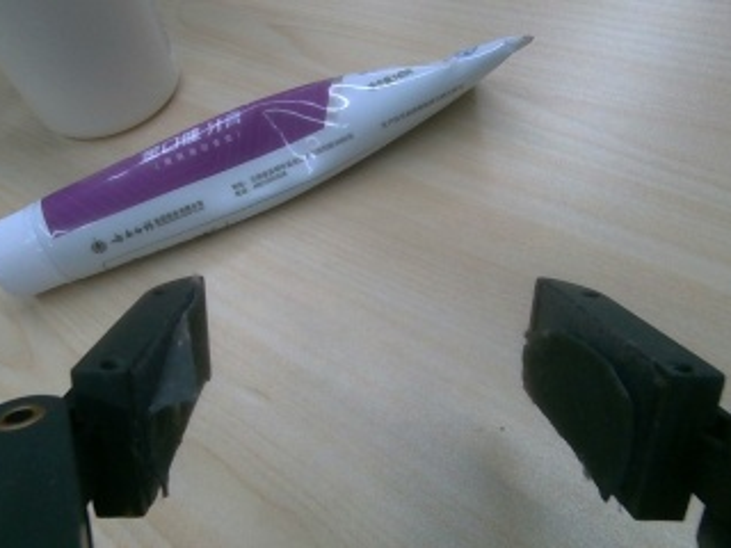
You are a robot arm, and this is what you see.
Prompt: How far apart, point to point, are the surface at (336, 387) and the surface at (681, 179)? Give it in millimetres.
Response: It comes to 137 mm.

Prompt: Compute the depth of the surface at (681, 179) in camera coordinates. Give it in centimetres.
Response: The depth is 17.9 cm.

